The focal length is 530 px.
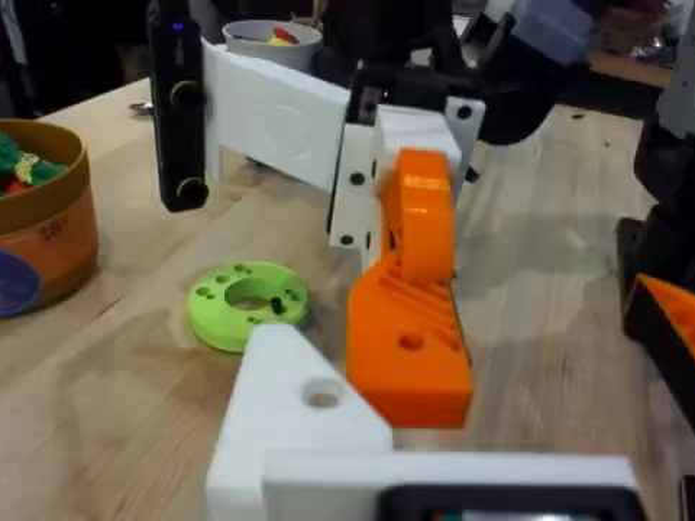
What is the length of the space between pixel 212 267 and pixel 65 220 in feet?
0.38

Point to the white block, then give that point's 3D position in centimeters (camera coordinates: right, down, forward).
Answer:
(291, 413), at (-1.3, 3.6, 12.6)

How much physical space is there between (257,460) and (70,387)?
284mm

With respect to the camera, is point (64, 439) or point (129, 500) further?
point (64, 439)

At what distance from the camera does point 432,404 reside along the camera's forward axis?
0.15 meters

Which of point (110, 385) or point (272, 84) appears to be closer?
point (272, 84)

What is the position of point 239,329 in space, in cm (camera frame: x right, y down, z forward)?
(-7.4, 4.8, 37.0)

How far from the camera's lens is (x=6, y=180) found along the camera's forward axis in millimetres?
416

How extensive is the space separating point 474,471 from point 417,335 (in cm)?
7.3

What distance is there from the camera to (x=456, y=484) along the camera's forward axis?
0.10m

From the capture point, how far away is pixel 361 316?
0.17 meters

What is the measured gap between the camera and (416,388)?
15.1 centimetres

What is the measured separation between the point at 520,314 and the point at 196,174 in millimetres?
273

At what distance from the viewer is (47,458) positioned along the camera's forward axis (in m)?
0.31

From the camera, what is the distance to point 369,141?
261mm

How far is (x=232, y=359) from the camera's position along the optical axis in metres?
0.37

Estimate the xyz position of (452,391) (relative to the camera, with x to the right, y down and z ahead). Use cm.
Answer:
(3.1, 3.8, 15.1)

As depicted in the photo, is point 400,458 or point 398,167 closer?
point 400,458
